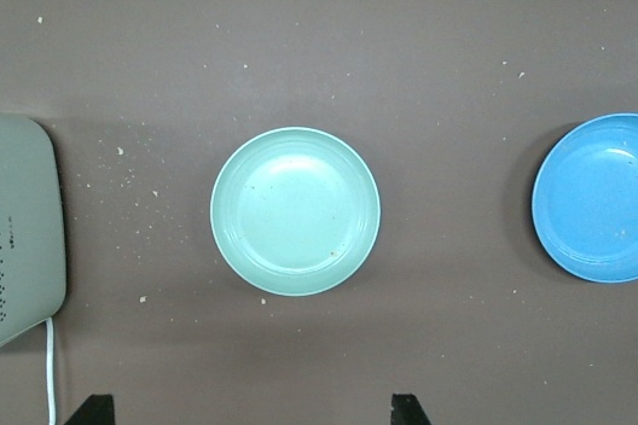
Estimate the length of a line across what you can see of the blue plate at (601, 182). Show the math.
Real span ≈ 19.4 cm
Edges: (599, 117), (599, 281)
Span in pixels = 281 - 117 = 164 px
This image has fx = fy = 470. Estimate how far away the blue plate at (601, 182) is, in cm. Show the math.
Distance = focal length · real span / span in pixels = 470 · 19.4 / 164 = 55.6 cm
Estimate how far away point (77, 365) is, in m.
0.600
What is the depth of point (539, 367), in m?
0.591
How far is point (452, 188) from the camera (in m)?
0.565
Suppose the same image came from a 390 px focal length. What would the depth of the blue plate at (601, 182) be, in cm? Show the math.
Distance = focal length · real span / span in pixels = 390 · 19.4 / 164 = 46.1 cm
